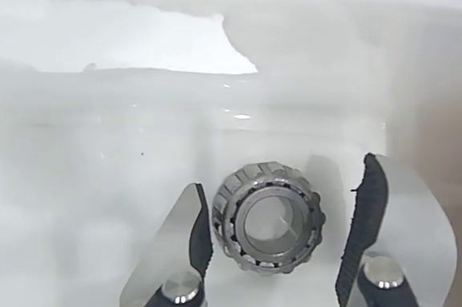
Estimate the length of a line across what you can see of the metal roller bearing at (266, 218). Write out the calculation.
Actual size ≈ 3.5 cm
Opposite edges: (223, 248), (311, 188)
Apparent size = √((311 - 223)² + (248 - 188)²) = 107 px
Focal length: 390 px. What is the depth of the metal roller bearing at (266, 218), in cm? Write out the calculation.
Depth = focal length × actual size / apparent size = 390 × 3.5 / 107 = 12.8 cm
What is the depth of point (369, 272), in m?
0.087
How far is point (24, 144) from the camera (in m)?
0.128
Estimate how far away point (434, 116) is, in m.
0.124
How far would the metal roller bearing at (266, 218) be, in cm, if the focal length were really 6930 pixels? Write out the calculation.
Depth = focal length × actual size / apparent size = 6930 × 3.5 / 107 = 226.7 cm
